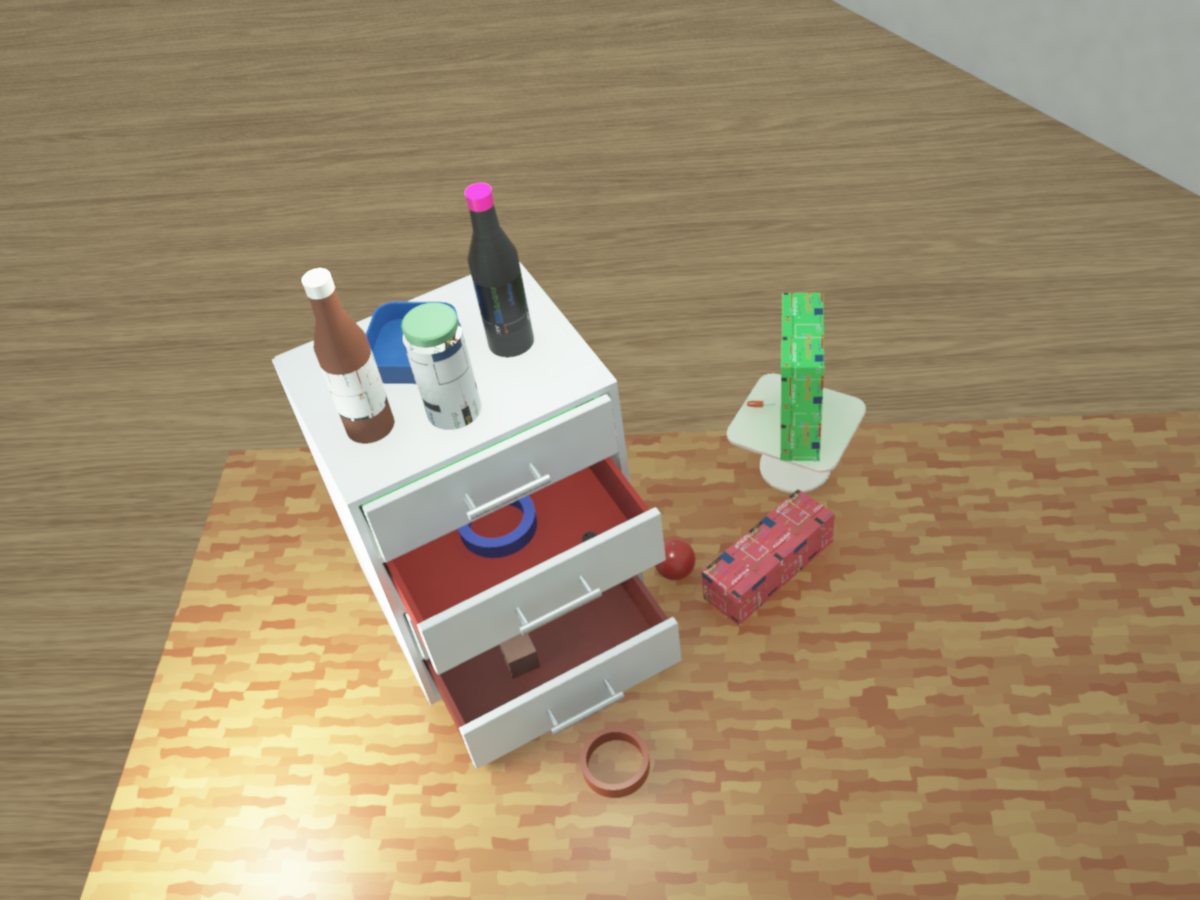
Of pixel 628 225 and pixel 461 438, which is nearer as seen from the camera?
pixel 461 438

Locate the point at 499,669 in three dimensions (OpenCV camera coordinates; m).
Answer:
(-0.144, 0.314, 1.692)

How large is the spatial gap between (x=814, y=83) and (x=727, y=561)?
8.878 feet

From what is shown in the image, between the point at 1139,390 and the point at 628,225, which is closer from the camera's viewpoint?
the point at 1139,390

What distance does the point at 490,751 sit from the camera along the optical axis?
5.184 feet

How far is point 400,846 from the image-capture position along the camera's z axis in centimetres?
154.4

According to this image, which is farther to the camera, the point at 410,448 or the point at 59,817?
the point at 59,817

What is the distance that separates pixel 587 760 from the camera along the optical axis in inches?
62.46

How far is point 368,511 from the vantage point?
1.353 meters

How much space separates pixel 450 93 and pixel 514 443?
3068mm

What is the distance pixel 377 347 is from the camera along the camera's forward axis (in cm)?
151.5

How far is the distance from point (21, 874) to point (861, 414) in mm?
1887

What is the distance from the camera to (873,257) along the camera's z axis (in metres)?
3.343

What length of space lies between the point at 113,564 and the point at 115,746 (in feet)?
1.694

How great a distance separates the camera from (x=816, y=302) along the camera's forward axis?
170.1 centimetres

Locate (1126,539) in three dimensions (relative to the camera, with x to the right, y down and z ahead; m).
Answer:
(0.776, 0.132, 1.742)

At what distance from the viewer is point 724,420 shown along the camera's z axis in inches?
117.61
